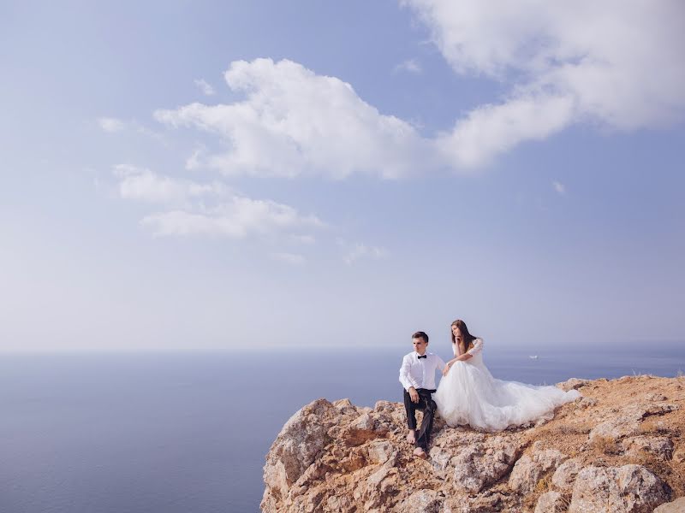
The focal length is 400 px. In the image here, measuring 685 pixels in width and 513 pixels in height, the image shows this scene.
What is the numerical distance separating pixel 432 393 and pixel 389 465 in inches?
92.5

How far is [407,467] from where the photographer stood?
9.95m

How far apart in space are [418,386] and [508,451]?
2.74m

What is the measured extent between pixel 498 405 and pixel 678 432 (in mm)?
3839

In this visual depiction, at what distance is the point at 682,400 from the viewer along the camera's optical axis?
399 inches

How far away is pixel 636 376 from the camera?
1444 centimetres

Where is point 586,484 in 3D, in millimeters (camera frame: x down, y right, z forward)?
(4309, 4578, 7706)

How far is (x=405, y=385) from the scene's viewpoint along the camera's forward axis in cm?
1136

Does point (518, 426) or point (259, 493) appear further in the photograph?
point (259, 493)

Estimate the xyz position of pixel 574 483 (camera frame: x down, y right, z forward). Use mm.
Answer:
(4421, 4484, 7929)

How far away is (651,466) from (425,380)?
4.97m

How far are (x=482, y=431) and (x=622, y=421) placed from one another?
10.2 ft

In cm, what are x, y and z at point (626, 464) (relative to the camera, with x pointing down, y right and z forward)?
(401, 541, 786)

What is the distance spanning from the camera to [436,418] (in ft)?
37.0

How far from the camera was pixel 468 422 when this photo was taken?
10.9m

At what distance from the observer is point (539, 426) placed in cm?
1061

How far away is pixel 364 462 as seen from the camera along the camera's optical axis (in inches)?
424

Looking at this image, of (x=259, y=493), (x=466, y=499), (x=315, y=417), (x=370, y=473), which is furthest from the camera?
(x=259, y=493)

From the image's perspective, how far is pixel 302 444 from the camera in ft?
37.1

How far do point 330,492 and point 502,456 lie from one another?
4.25 m

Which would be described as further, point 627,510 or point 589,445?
point 589,445

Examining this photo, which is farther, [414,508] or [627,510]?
[414,508]

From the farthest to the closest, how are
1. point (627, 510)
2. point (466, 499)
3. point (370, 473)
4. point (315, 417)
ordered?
1. point (315, 417)
2. point (370, 473)
3. point (466, 499)
4. point (627, 510)
